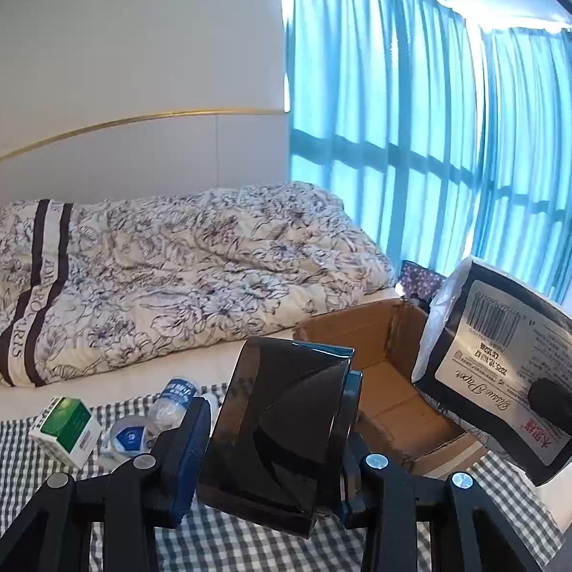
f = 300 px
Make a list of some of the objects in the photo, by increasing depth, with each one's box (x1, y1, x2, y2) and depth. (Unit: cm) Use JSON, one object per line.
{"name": "green and white box", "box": [29, 397, 102, 468], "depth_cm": 35.5}
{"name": "plastic water bottle", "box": [148, 376, 198, 431], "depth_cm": 41.8}
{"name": "open cardboard box", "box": [294, 299, 486, 478], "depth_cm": 43.4}

